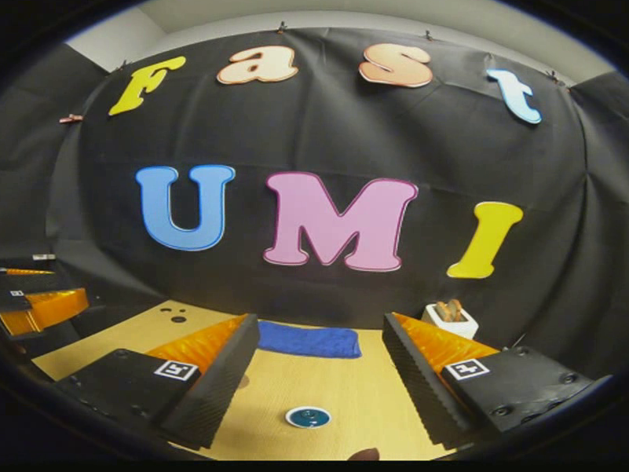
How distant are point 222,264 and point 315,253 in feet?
0.915

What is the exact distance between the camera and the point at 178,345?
9.2 cm

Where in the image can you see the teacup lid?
(307, 415)

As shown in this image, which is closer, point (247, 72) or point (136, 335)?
point (247, 72)

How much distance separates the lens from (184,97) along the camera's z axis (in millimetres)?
521

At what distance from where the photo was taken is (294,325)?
716 millimetres

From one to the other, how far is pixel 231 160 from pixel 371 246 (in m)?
0.441

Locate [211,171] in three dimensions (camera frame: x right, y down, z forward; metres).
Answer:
(-0.271, -0.192, 0.560)

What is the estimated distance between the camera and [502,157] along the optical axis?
47.8 cm

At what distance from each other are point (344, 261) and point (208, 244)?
385 mm

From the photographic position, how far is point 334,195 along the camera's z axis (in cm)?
56.5

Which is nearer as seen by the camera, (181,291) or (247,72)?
(247,72)

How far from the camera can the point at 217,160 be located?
570 mm

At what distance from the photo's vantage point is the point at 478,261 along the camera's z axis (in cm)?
57.7

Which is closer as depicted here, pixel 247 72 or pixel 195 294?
pixel 247 72

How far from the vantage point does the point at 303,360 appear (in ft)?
1.978

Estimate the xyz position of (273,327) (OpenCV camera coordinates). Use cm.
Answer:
(-13.8, 34.3, 73.1)

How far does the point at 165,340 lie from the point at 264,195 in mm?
631
